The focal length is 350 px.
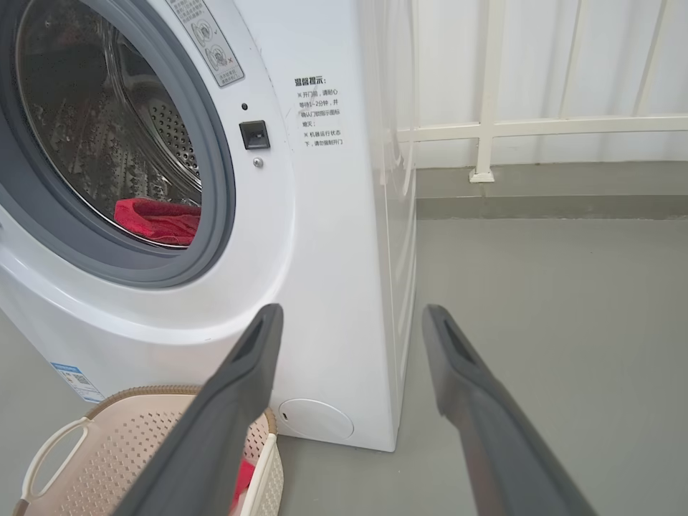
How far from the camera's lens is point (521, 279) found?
731 millimetres

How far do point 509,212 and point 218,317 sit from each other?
31.00 inches

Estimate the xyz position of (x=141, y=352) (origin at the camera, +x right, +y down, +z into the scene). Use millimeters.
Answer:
(-271, 127, 457)

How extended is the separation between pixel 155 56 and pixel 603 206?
3.227 ft

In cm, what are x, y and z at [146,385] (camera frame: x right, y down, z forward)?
(-29.3, 18.9, 50.7)

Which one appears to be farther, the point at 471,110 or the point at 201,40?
the point at 471,110

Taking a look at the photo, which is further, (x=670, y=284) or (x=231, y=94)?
(x=670, y=284)

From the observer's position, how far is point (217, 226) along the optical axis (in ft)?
1.062

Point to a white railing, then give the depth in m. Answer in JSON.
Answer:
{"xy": [599, 125], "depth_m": 0.847}

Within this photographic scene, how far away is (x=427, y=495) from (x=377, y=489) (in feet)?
0.204

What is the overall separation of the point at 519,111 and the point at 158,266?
92.0cm

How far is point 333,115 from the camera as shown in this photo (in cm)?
22.9

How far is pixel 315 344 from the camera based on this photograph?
0.363 m

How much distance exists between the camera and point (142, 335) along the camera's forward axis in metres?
0.437

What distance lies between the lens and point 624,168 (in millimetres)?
940

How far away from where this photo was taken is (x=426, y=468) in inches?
17.92

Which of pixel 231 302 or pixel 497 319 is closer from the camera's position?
pixel 231 302

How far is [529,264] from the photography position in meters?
0.765
